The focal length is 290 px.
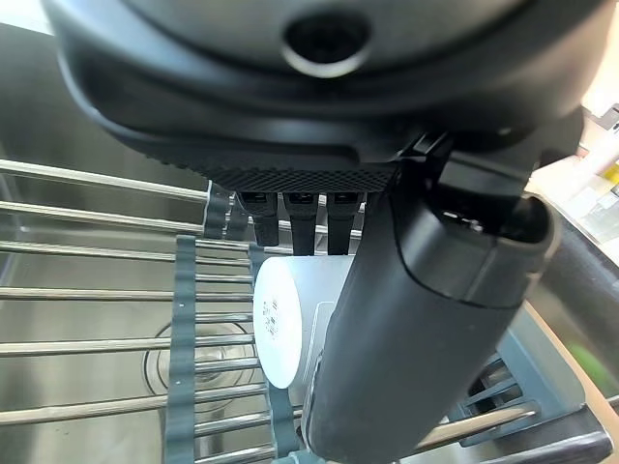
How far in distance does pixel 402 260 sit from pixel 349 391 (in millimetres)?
43

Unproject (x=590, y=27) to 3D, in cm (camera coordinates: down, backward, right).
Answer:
(-2.9, -3.8, 3.6)

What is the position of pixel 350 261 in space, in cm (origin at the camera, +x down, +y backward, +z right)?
(0.7, -12.8, 1.2)

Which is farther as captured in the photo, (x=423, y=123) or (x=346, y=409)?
(x=346, y=409)

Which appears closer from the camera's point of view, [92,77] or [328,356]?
[92,77]

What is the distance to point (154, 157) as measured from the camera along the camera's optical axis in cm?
6.1

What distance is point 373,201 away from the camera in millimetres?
89

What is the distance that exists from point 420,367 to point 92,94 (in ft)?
0.258

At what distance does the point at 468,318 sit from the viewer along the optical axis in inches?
2.16

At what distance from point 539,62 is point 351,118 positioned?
28mm

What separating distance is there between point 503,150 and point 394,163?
0.021 meters

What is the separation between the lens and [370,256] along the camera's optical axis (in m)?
0.062

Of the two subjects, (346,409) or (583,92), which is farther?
(346,409)

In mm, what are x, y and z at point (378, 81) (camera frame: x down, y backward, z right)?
(-26, -46, 9)

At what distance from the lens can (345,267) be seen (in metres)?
0.126

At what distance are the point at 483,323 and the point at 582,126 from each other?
41 millimetres

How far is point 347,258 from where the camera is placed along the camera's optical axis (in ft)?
0.424

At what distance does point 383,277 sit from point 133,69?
0.055 metres

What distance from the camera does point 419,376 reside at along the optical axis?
6.5 centimetres

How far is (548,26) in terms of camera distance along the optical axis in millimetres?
40

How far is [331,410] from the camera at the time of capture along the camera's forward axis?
3.35 inches
